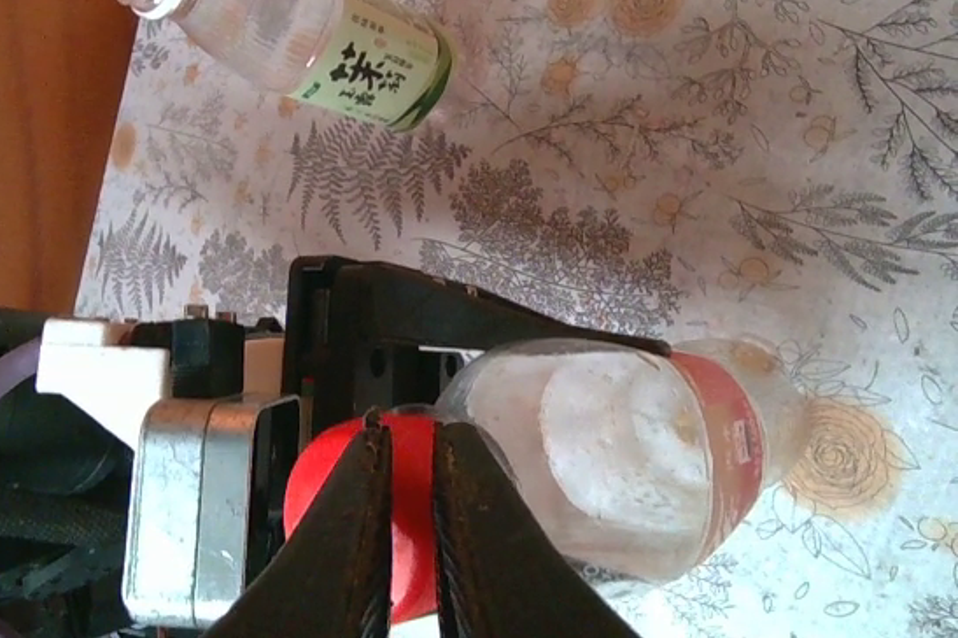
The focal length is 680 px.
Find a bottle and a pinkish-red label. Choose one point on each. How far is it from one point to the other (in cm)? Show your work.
Bottle: at (314, 35), depth ~ 30.0 cm
Pinkish-red label: at (734, 430), depth ~ 16.7 cm
Gap across the image ~ 18.1 cm
Depth gap = 30.0 - 16.7 = 13.3 cm
Straight-line distance = sqrt(gap across the image**2 + depth gap**2) = sqrt(18.1**2 + 13.3**2) = 22.5 cm
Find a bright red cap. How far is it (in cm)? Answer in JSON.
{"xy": [410, 430], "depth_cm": 10.7}
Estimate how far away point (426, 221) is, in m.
0.409
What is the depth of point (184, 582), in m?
0.123
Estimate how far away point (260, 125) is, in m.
0.521
